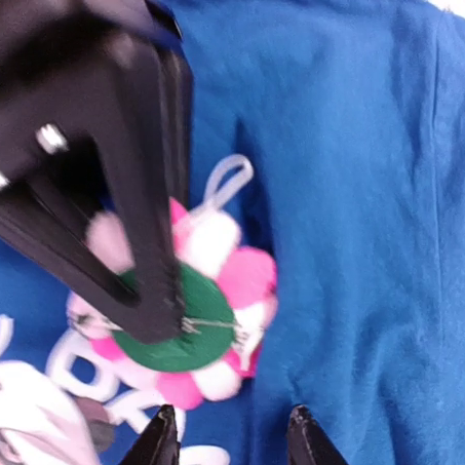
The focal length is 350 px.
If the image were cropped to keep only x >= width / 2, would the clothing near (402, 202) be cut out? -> no
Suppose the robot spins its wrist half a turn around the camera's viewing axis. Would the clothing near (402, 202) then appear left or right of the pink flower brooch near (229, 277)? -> left
